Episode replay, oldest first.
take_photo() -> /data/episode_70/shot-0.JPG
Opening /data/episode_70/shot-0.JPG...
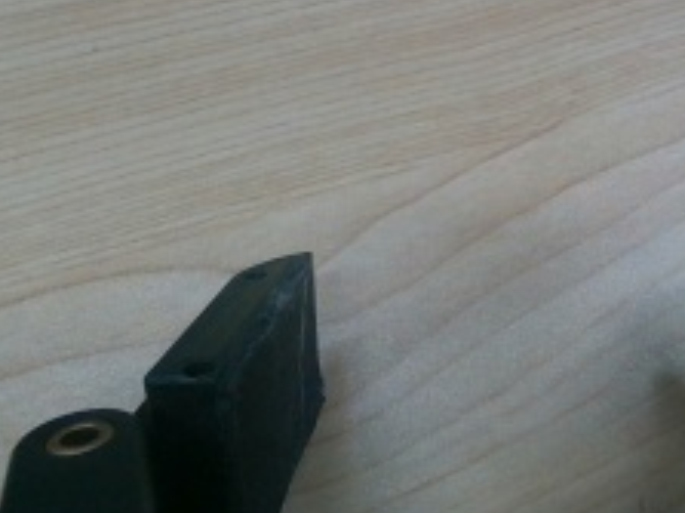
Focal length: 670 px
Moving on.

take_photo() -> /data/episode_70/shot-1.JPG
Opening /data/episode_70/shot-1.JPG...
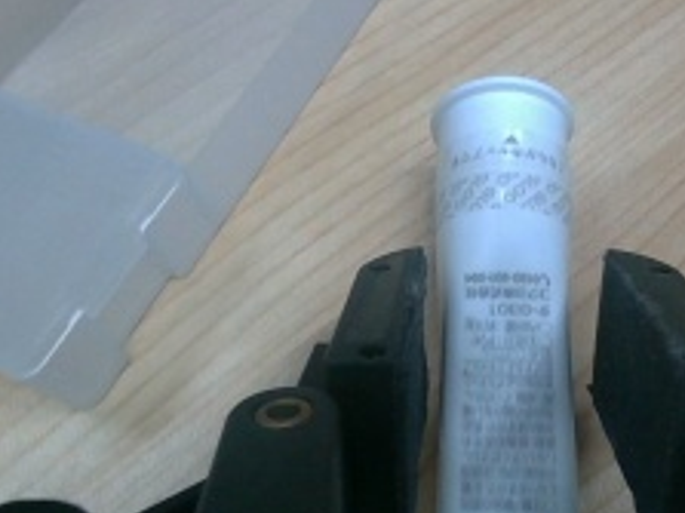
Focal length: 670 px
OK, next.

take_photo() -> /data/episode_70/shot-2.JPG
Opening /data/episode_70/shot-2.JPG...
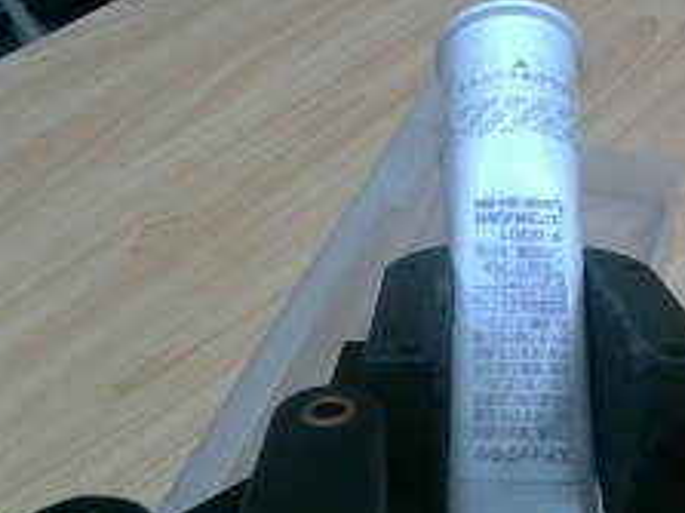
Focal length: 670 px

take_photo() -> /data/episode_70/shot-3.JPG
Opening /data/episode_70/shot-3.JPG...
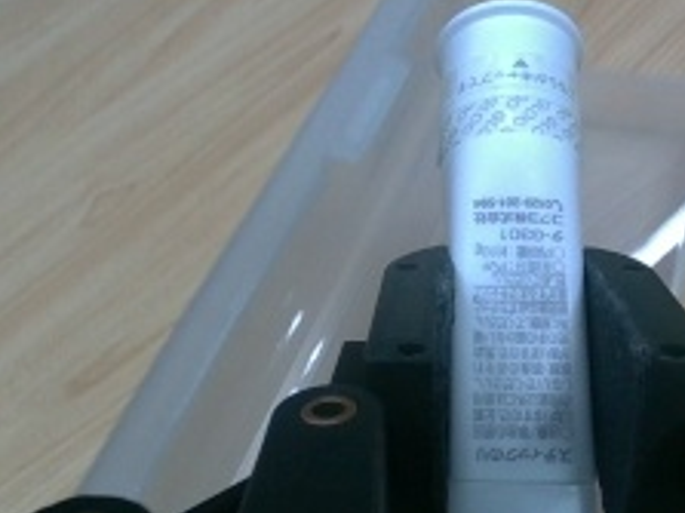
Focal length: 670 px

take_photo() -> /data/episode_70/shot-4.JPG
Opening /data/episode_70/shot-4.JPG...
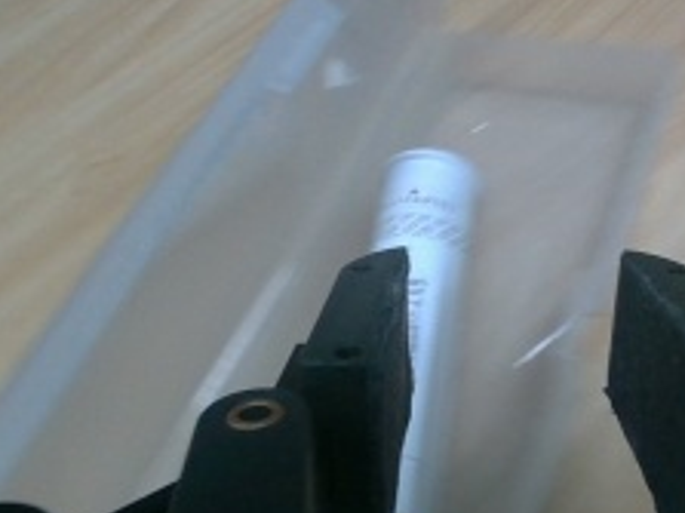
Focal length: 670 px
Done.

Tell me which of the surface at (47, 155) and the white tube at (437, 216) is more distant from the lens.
The surface at (47, 155)
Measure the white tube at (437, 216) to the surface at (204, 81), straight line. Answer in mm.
134 mm
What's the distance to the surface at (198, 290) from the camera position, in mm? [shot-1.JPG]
135 mm
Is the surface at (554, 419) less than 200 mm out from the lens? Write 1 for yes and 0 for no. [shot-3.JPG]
1
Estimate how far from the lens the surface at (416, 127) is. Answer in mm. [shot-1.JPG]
146 mm
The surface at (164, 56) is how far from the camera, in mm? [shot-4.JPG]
284 mm
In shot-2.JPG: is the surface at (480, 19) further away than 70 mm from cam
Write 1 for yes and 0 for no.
1
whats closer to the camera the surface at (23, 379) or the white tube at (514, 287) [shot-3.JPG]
The white tube at (514, 287)
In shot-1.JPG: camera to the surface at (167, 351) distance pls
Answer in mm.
130 mm
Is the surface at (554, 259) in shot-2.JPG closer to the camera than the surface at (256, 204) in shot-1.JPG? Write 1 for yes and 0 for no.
1
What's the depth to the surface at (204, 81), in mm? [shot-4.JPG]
267 mm
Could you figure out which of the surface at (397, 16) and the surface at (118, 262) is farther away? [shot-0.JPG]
The surface at (397, 16)
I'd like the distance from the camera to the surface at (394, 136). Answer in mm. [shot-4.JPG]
216 mm
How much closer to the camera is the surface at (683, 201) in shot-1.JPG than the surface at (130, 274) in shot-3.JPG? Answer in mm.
89 mm
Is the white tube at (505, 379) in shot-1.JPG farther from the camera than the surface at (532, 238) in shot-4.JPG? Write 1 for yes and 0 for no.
0
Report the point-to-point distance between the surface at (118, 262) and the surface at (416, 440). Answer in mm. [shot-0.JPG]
62 mm
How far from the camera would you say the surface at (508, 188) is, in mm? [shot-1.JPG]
99 mm
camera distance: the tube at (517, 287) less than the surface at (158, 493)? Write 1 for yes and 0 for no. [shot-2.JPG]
1
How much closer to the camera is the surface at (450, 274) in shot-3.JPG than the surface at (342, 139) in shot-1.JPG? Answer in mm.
49 mm
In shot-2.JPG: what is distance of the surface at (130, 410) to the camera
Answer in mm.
221 mm
